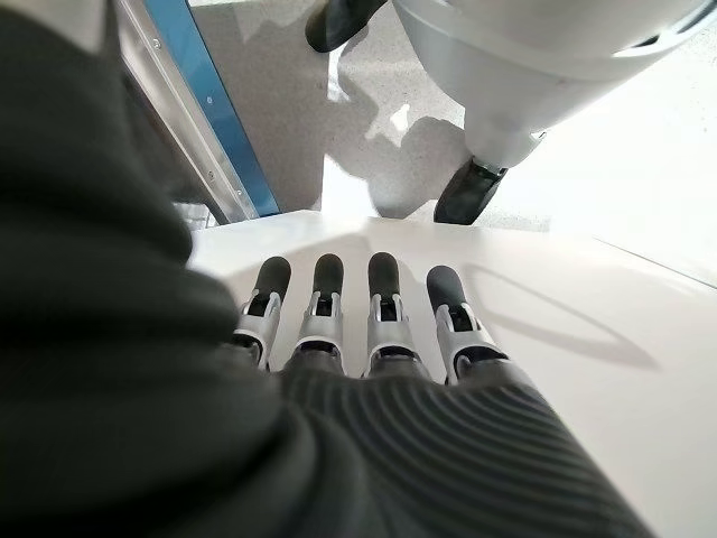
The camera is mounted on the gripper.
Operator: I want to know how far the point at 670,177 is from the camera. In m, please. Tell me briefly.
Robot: 0.49 metres from the camera.
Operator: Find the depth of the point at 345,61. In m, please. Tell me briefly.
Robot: Maybe 0.54 metres.
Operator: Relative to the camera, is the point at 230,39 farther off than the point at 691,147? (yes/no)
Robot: Yes.
